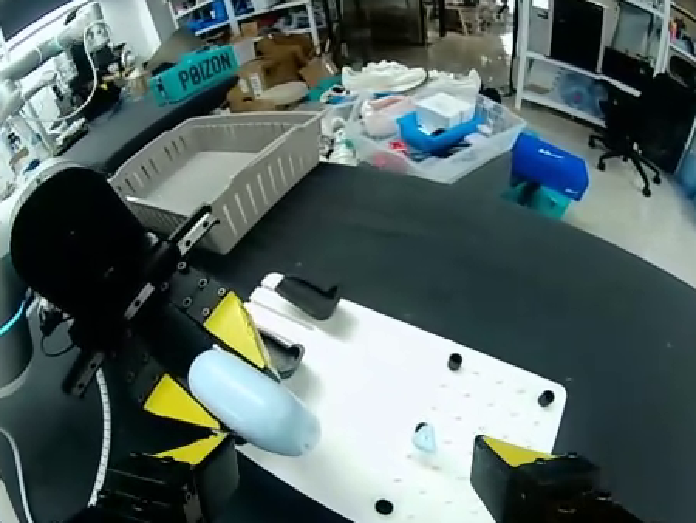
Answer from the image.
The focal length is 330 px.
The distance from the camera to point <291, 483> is 7.5 in.
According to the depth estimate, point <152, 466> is 2.3 in from the camera.
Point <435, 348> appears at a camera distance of 9.7 in.
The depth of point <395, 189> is 16.3 in.
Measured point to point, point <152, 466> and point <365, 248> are 11.9 in apart.
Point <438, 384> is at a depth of 8.9 in.
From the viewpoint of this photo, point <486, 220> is 14.0 in away.
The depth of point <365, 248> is 13.6 in.
